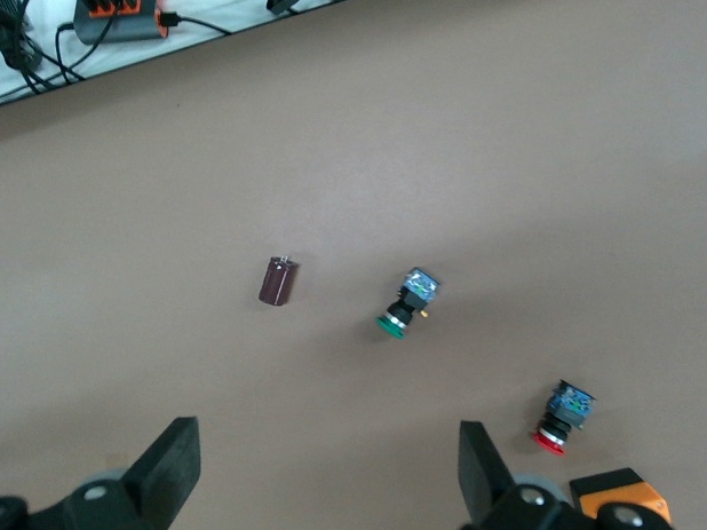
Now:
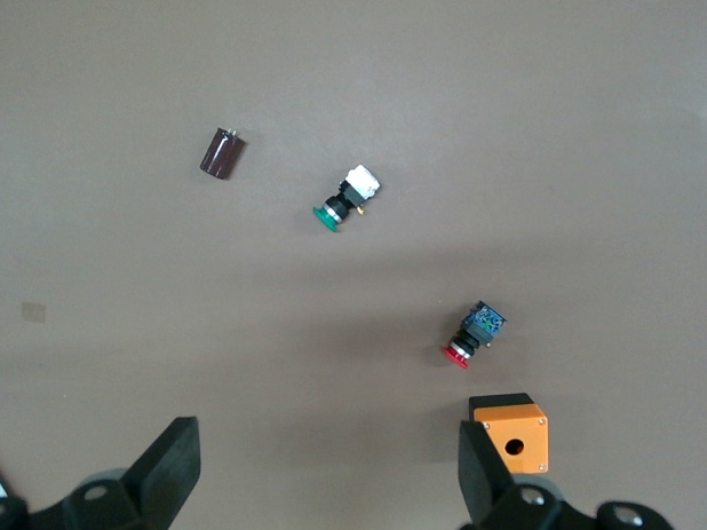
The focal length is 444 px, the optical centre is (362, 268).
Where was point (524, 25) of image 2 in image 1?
[553, 103]
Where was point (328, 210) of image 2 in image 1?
[392, 318]
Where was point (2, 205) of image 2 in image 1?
[76, 363]
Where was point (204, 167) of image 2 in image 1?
[262, 297]
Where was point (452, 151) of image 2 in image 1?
[504, 237]
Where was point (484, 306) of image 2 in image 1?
[568, 386]
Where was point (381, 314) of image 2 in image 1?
[461, 410]
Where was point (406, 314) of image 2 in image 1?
[487, 405]
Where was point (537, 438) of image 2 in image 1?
hidden
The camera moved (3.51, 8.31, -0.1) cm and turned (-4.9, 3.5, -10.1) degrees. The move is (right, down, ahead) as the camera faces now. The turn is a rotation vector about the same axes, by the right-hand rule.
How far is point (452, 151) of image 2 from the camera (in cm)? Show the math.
In image 1: (504, 237)
Lens distortion: small
With the camera's turn undone = (504, 237) rotated by (4.9, -3.5, 10.1) degrees = (482, 222)
Disparity in y = 222 - 151 = 71 px
Pixels from centre = 222 - 268 = -46 px
Depth = (focal length * move down - pixels from centre * move ahead) / disparity = (444 * 8.31 - (-46) * (-0.1)) / 71 = (3689.64 - 4.6) / 71 = 3685.04 / 71 = 51.9 cm
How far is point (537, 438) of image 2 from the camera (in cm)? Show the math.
In image 1: hidden, so can't triangulate
Depth ~ 50.8 cm
